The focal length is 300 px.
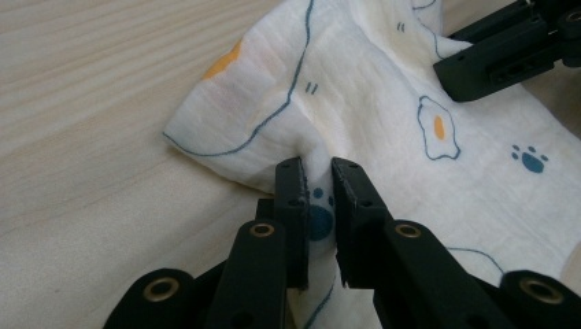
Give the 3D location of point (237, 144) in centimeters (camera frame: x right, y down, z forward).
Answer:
(-1.6, -0.6, 9.1)

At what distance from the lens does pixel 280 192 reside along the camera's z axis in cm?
8.0

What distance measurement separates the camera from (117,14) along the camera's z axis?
13.2 centimetres

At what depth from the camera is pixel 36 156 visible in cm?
10.3

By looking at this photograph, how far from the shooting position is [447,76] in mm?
125

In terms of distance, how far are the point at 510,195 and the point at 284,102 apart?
0.101 m

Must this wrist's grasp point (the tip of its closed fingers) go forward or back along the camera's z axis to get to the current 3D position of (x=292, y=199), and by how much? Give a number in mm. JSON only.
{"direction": "back", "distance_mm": 37}

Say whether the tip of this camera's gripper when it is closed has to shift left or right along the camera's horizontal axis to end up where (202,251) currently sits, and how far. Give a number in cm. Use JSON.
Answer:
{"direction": "left", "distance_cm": 4.0}

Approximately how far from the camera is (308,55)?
108 millimetres

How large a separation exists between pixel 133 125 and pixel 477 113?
5.95 inches

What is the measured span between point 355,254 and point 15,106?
0.130m

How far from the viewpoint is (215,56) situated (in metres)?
0.134

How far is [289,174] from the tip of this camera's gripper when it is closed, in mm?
29

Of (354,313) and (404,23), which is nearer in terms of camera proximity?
(354,313)

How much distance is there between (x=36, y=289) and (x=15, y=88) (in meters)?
0.075

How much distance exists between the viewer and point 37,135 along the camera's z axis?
4.19 inches

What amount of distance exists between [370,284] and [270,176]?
0.042m

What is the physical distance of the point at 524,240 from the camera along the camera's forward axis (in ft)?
0.358

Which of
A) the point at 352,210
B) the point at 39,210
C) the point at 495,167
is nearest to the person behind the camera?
the point at 352,210

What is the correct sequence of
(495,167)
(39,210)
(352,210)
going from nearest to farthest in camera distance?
(352,210)
(39,210)
(495,167)

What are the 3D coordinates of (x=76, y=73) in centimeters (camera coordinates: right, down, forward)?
(-8.6, -3.7, 11.8)

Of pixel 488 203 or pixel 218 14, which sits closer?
pixel 488 203

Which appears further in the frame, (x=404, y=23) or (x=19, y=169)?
(x=404, y=23)

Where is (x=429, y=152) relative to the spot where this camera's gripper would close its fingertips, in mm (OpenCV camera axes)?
(45, -12, 3)

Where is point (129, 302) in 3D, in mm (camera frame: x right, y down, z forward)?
(-29, 25, 53)

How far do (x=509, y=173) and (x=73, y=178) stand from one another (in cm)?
17.2

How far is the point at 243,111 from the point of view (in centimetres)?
9.3
